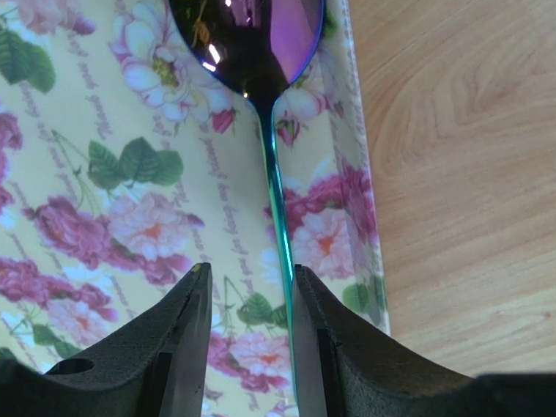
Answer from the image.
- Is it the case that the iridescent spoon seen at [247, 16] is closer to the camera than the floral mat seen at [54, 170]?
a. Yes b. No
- a.
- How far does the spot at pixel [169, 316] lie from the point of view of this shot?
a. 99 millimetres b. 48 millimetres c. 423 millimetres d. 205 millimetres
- a.
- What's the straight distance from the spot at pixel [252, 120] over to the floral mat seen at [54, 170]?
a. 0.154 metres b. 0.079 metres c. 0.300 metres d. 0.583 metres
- b.
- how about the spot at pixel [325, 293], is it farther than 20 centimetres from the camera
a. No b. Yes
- a.
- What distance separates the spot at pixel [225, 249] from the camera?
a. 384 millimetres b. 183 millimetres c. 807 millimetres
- b.
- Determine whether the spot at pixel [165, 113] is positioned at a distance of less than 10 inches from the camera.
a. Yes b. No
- a.
